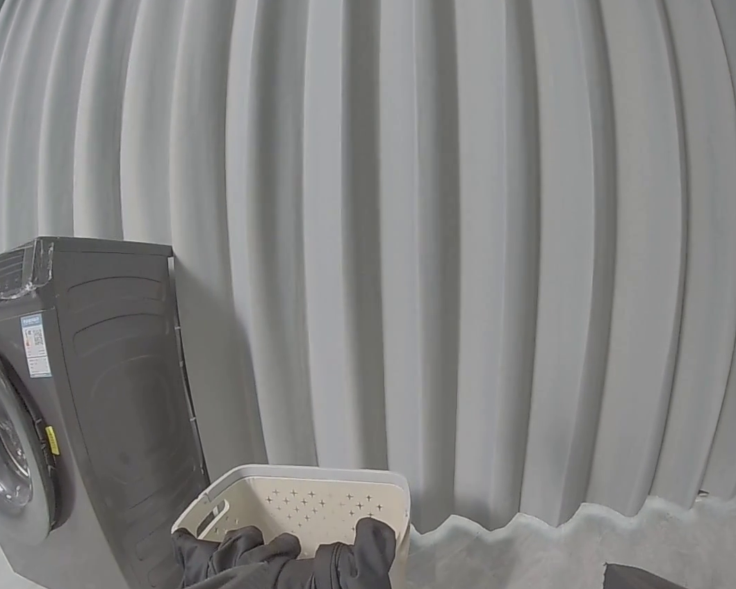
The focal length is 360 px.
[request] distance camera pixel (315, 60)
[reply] The depth of pixel (315, 60) is 36.2 inches.
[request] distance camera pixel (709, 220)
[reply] The depth of pixel (709, 220) is 29.2 inches.
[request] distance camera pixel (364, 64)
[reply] The depth of pixel (364, 64) is 34.1 inches.
